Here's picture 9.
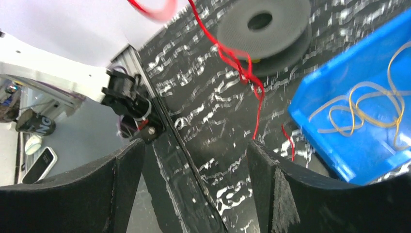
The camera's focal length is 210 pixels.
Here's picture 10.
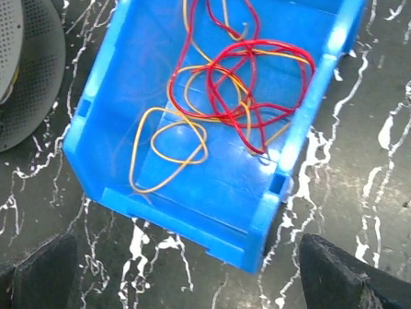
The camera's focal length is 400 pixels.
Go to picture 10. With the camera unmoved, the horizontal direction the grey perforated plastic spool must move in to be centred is right.
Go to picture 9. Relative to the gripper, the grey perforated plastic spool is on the right.
